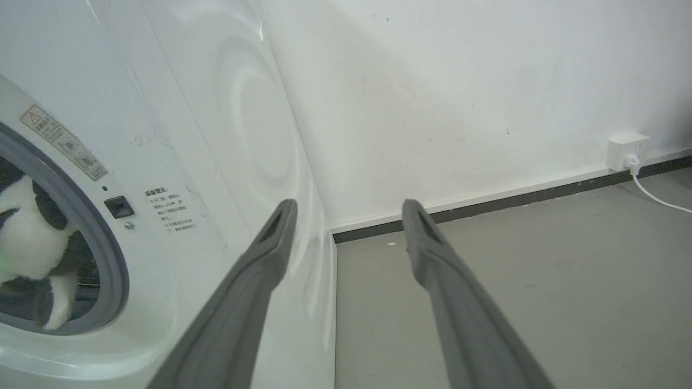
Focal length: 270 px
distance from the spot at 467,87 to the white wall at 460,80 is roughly 3 cm
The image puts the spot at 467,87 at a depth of 69 cm.
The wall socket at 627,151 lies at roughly 71 cm from the camera.
